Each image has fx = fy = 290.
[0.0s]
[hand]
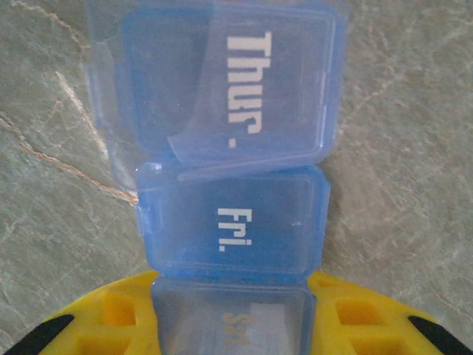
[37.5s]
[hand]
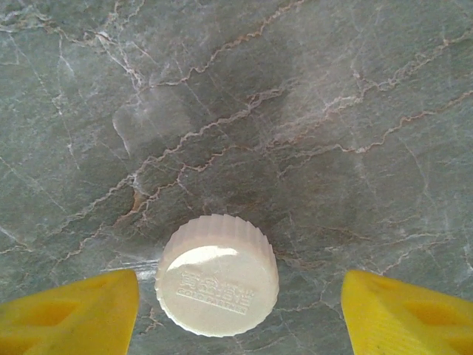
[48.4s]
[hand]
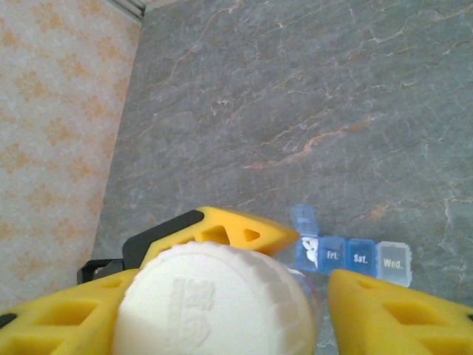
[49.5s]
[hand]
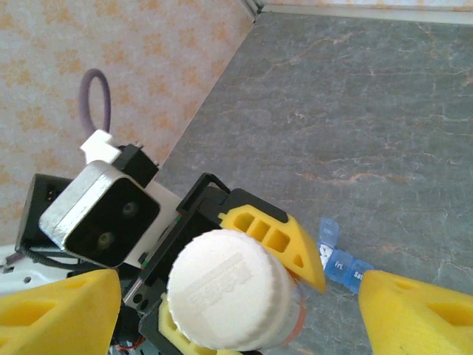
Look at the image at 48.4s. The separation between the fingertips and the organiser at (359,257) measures 23.3 cm.
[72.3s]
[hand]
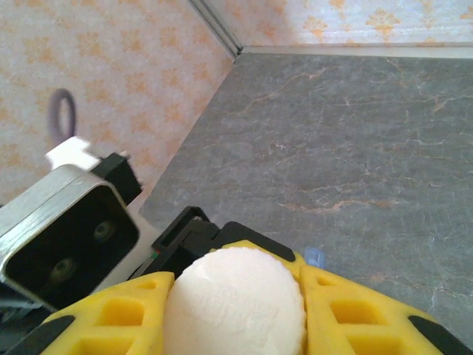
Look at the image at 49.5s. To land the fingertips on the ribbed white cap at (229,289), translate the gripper 0.4 cm to the left, 0.8 cm down and 0.5 cm forward.
